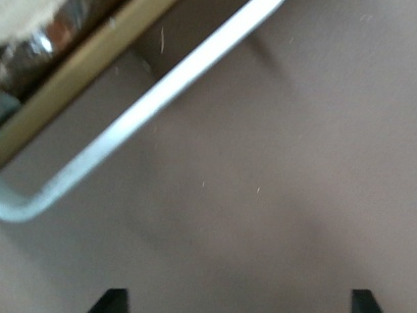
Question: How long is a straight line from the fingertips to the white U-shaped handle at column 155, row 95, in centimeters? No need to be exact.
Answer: 9 centimeters

